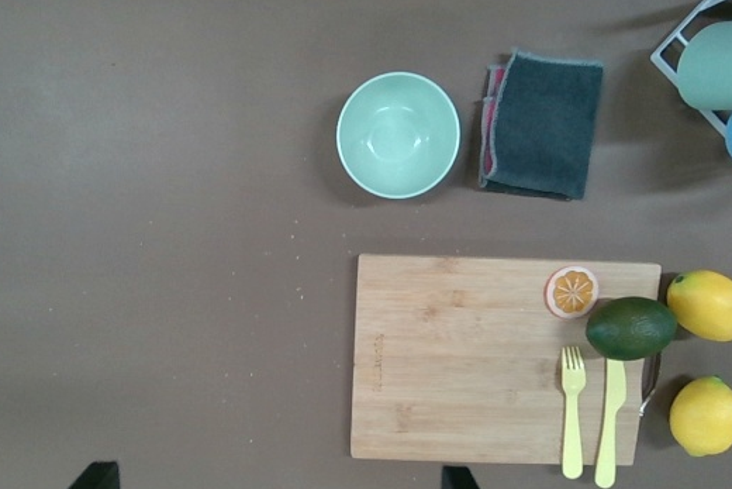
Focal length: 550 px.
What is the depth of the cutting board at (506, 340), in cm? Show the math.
Actual size ≈ 23.8 cm
Edge pixels: (503, 463), (508, 260)
Size in pixels = √((508 − 503)² + (463 − 260)²) = 203 px
Depth = focal length × actual size ÷ size in pixels = 550 × 23.8 ÷ 203 = 64.5 cm
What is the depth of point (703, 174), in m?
0.584
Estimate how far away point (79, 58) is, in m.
0.575
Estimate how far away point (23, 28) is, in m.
0.571
